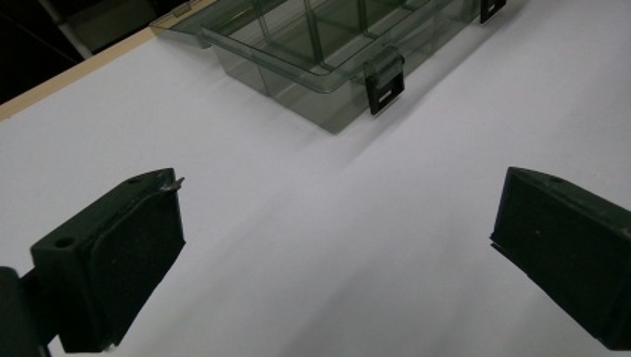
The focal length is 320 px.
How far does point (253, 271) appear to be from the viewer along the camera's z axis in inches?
5.73

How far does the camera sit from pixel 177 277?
151mm

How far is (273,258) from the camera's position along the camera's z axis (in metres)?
0.148

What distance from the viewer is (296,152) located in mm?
188

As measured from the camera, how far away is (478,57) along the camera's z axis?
210 mm

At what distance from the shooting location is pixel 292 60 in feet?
0.713

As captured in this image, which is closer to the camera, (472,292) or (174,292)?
(472,292)

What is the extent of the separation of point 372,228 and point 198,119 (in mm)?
150

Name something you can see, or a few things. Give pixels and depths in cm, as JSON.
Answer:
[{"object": "box", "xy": [328, 45], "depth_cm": 23.3}]

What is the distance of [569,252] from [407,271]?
73 mm

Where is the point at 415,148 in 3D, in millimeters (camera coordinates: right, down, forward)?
(54, -16, 172)

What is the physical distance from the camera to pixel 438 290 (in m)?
0.125

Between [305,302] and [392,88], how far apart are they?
0.129 m

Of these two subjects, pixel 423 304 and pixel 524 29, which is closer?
pixel 423 304

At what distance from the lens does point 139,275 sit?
0.072m

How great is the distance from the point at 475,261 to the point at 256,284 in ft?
0.301

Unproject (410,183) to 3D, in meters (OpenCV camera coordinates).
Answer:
(0.046, 0.002, 0.158)

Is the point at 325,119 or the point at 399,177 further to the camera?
the point at 325,119
